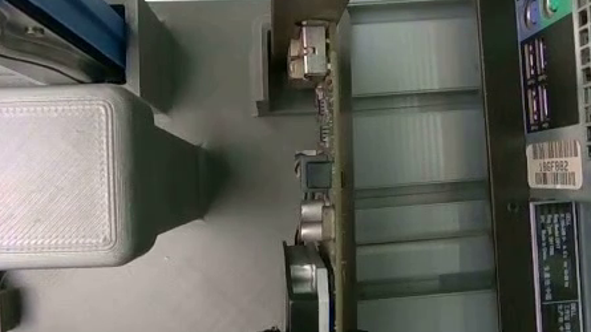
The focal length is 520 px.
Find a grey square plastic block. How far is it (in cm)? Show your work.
Location: (43, 175)
Edge pixels: (79, 85), (87, 268)
Size in pixels = √((87 − 79)² + (268 − 85)²) = 183 px
Actual size ≈ 2.8 cm
Depth = focal length × actual size / size in pixels = 520 × 2.8 / 183 = 8.0 cm
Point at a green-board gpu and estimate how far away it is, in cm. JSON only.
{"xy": [310, 303], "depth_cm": 14.2}
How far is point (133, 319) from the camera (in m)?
0.220
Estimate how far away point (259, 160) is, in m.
0.221
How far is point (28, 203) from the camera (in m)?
0.079
